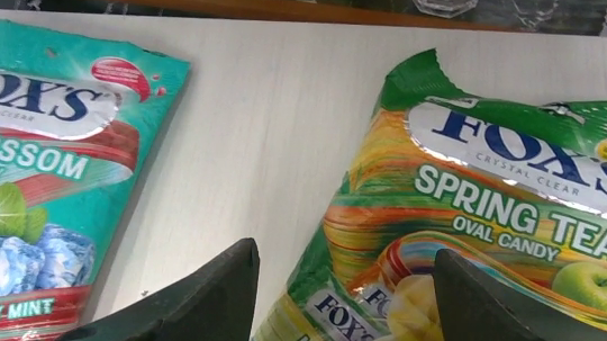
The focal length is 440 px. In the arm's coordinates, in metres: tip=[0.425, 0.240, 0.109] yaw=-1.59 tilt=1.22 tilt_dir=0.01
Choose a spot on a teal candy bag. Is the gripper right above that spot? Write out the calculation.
Teal candy bag: pixel (75, 106)
Spot straight below the gripper: (340, 259)
Gap right in the image ~ -0.115 m
Gap up in the image ~ 0.071 m
Image right, in the arm's axes = (cos(yaw), sin(yaw)) = (cos(-1.59), sin(-1.59)) = (-0.019, -1.000)
Image up, in the arm's axes = (-sin(yaw), cos(yaw)) = (1.000, -0.019)
Move = gap right * image right + gap up * image up = -0.115 * (-0.019, -1.000) + 0.071 * (1.000, -0.019) = (0.073, 0.114) m
Target = tip + move = (0.425, 0.240) + (0.073, 0.114) = (0.498, 0.354) m
Length of the move = sqrt(0.073**2 + 0.114**2) = 0.135 m
Lined up (within 0.02 m)? 0.135 >= 0.02, so no
